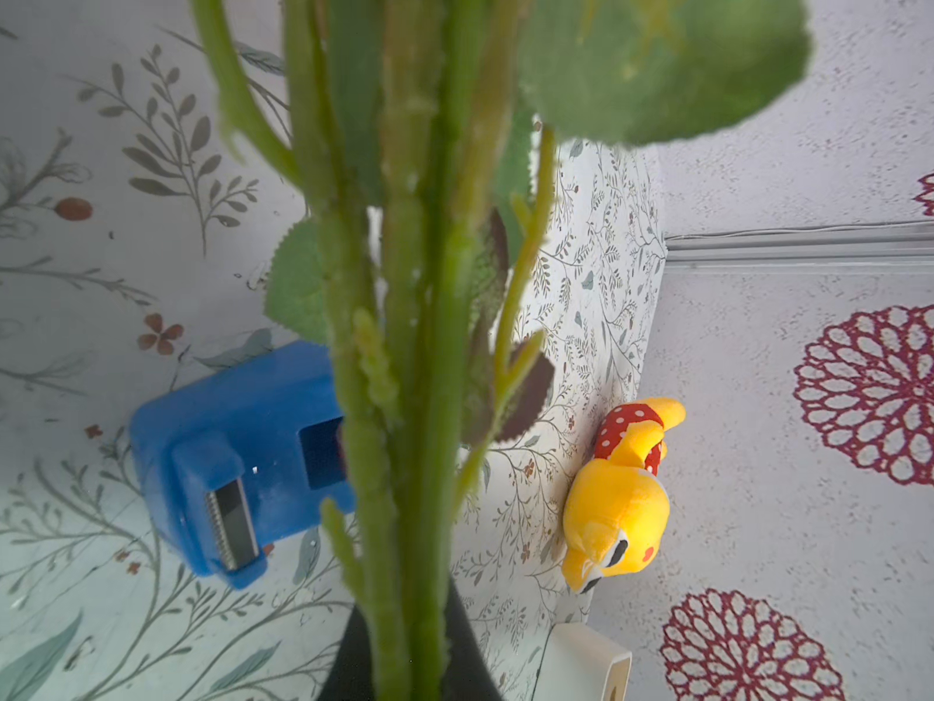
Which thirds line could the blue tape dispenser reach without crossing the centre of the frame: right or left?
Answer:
left
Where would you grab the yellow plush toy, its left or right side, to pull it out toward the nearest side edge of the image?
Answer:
right
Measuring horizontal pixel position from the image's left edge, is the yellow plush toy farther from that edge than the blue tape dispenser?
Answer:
yes
